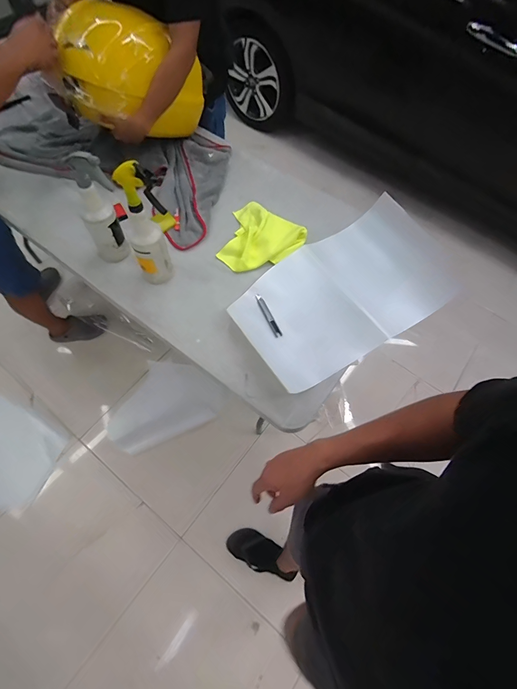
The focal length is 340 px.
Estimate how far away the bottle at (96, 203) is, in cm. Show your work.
Endpoints: (85, 152), (113, 263)
Actual size ≈ 28.9 cm
Apparent size = √((113 - 85)² + (263 - 152)²) = 114 px
Distance = focal length × actual size / apparent size = 340 × 28.9 / 114 = 86.2 cm
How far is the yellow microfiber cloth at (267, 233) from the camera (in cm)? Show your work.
Endpoints: (233, 213), (300, 247)
Actual size ≈ 23.0 cm
Apparent size = √((300 - 233)² + (247 - 213)²) = 75 px
Distance = focal length × actual size / apparent size = 340 × 23.0 / 75 = 104.3 cm
